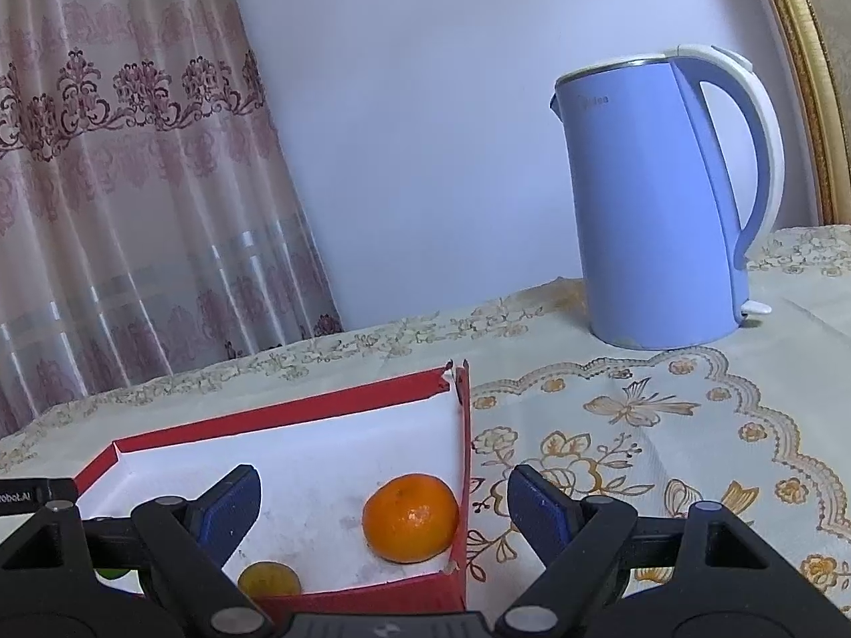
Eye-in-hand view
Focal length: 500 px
The span of the orange @ x=409, y=519 from edge to edge is 4.6 cm.
From the camera's viewpoint, the farther of the blue kettle and the small fruit @ x=261, y=580 is the blue kettle.
